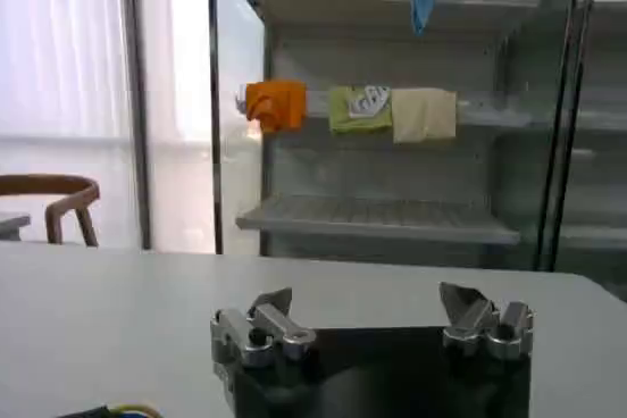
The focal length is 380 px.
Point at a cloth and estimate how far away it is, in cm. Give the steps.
Pixel: (425, 106)
Opposite edges: (392, 115), (456, 115)
Size in the image = 456 - 392 = 64 px
Actual size ≈ 19.0 cm
Depth = focal length * actual size / size in the image = 380 * 19.0 / 64 = 112.8 cm
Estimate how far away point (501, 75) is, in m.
1.439
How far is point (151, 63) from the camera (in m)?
1.748
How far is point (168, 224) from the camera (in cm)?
188.8
